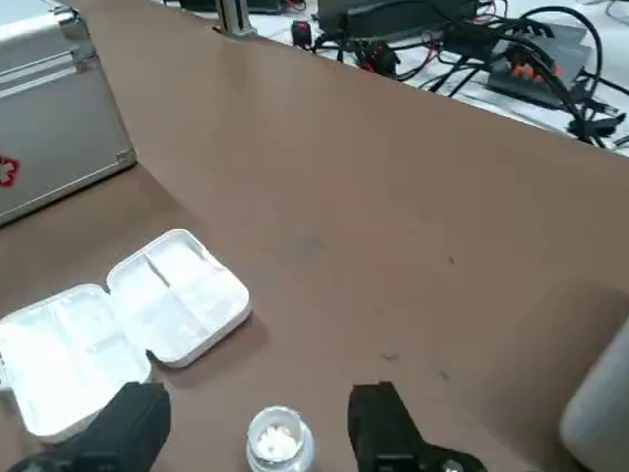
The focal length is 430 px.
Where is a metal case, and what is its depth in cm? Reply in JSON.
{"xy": [27, 127], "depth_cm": 37.8}
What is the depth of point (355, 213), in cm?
38.3
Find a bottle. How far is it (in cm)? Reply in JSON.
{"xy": [280, 439], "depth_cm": 20.1}
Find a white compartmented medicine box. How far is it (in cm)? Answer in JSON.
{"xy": [71, 347], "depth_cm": 28.9}
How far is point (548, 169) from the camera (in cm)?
40.4
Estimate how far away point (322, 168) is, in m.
0.438
